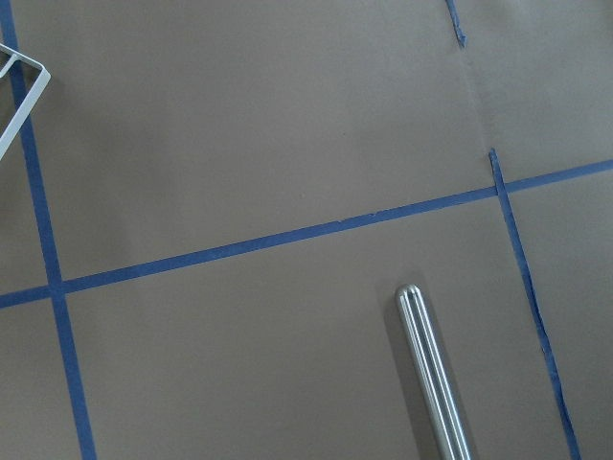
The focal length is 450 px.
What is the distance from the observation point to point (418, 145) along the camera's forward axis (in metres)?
0.421

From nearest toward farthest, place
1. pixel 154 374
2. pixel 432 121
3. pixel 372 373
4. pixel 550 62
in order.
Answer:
pixel 154 374
pixel 372 373
pixel 432 121
pixel 550 62

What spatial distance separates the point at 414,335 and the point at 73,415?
27.9cm

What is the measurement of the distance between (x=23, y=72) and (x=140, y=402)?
280 millimetres

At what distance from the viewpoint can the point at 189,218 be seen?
1.213 feet

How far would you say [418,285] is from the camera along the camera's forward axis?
1.321 ft

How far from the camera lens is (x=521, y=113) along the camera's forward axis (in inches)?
17.67

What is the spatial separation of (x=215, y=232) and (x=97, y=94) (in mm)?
149

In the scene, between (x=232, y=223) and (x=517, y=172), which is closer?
(x=232, y=223)

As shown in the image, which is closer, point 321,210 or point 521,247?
point 321,210

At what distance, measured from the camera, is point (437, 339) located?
1.310 feet

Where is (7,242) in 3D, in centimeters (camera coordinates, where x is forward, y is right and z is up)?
(34.0, -23.0, -0.8)

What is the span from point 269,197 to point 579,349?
1.083 ft

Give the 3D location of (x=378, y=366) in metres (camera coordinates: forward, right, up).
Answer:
(0.385, 0.062, -0.116)

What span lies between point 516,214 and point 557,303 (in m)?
0.094

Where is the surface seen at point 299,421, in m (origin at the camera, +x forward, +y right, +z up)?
(0.366, -0.006, -0.155)

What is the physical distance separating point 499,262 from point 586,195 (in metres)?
0.125

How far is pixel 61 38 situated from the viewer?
0.367 m

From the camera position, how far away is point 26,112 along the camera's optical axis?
35.3cm

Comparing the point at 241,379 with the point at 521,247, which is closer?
the point at 241,379

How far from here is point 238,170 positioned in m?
0.383

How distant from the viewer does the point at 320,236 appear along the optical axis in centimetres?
39.0

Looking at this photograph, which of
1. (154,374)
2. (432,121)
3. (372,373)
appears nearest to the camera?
(154,374)
